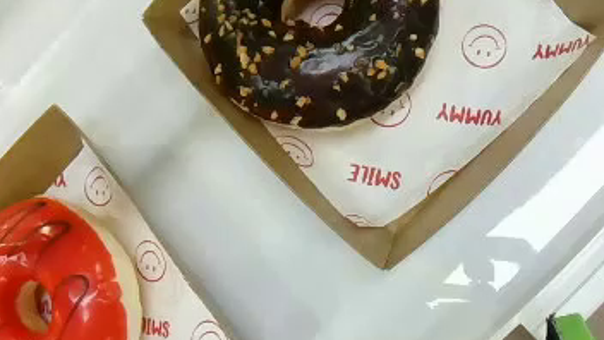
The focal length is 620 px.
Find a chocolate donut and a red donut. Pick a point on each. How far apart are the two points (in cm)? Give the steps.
Chocolate donut: pixel (299, 74), depth: about 21.3 cm
Red donut: pixel (47, 294), depth: about 24.1 cm
Offset in the image plane: about 13.8 cm
Depth offset = 24.1 - 21.3 = 2.8 cm
Distance = sqrt(offset in the image plane^2 + depth offset^2) = sqrt(13.8^2 + 2.8^2) = 14.1 cm
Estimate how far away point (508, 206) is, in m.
0.227
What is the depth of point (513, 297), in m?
0.217
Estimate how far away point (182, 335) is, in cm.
25.0
